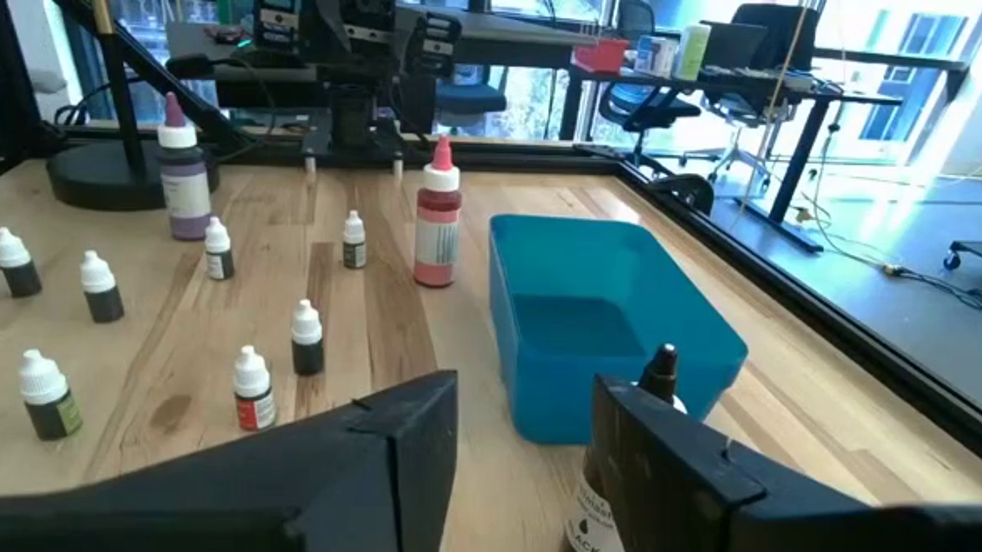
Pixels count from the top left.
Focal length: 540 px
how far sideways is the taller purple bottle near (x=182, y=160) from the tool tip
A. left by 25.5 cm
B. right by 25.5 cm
A.

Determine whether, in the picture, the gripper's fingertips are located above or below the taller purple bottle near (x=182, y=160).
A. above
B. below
B.

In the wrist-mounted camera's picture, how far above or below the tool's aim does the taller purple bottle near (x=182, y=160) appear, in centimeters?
up by 1.0 cm

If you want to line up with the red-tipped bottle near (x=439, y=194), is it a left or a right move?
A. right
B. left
B.

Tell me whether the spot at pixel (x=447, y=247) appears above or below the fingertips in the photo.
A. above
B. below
A.

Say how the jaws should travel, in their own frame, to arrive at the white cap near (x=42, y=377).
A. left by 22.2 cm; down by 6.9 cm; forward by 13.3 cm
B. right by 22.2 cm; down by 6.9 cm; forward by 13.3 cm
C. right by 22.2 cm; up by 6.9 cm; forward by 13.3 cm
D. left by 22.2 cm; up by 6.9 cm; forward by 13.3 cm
A.

